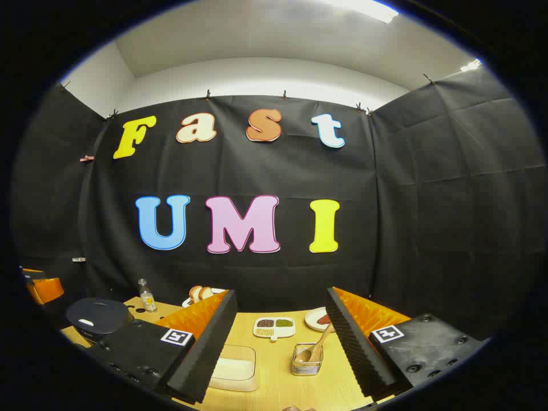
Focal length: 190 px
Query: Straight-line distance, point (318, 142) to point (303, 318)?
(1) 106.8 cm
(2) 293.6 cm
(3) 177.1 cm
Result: 1
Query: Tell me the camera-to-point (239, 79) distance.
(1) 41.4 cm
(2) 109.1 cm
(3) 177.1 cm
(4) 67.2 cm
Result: 2
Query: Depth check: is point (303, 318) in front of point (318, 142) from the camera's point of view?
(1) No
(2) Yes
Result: 2
